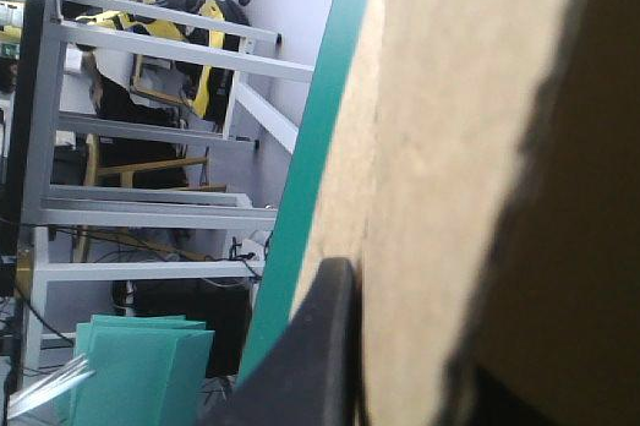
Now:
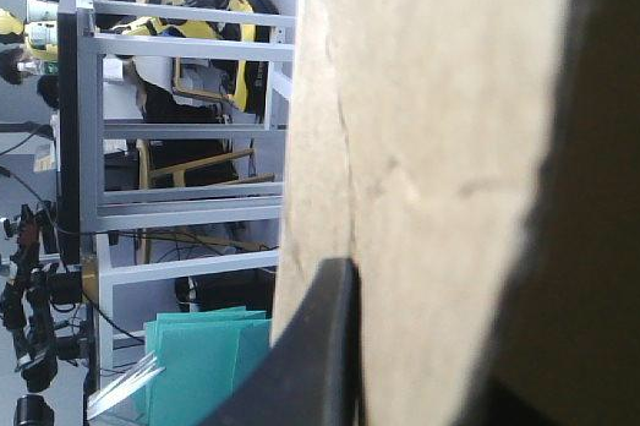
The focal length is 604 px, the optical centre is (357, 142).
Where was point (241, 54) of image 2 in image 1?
[207, 60]
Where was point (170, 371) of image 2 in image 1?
[100, 376]
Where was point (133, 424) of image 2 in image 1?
out of view
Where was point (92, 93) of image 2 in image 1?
[51, 80]
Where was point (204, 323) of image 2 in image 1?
[142, 329]
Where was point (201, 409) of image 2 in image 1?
[127, 418]
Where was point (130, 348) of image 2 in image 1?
[59, 349]
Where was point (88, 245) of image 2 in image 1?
[26, 237]
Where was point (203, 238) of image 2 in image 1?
[146, 242]
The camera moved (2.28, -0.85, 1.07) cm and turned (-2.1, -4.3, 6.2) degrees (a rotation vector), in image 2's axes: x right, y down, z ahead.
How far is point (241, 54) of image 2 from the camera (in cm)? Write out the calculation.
In image 1: (207, 60)
Lens distortion: small
With the camera's turn undone = (207, 60) rotated by (2.1, 4.3, -6.2) degrees = (245, 53)
Parallax in x = 245 - 241 = 4 px, too small to triangulate
Depth by eye ≈ 198.6 cm
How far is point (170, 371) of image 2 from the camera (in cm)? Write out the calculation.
In image 1: (100, 376)
Lens distortion: small
With the camera's turn undone = (100, 376) rotated by (2.1, 4.3, -6.2) degrees = (179, 368)
Parallax in x = 179 - 170 = 9 px, too small to triangulate
Depth by eye ≈ 167.8 cm
